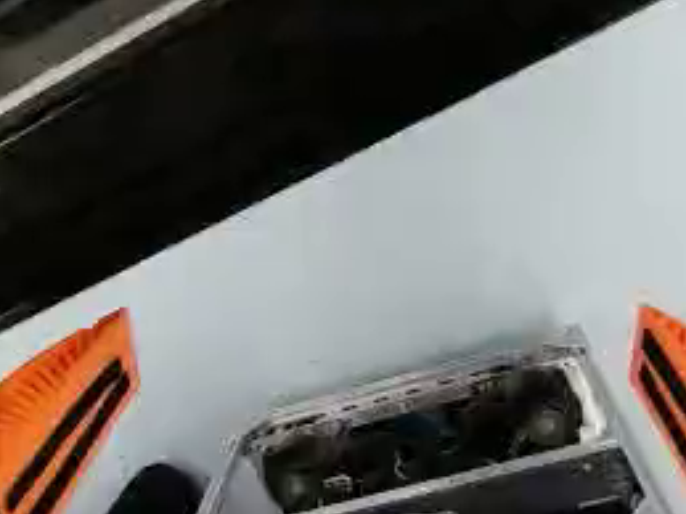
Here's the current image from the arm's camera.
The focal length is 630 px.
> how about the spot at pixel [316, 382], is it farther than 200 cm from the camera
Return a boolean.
false
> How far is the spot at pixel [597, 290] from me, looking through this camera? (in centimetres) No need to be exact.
94 cm
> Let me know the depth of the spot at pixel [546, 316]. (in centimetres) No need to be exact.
97 cm
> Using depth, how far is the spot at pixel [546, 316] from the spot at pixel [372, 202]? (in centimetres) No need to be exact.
32 cm
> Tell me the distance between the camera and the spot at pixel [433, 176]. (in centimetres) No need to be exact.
91 cm
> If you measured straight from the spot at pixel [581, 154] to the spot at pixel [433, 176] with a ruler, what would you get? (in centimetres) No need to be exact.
21 cm
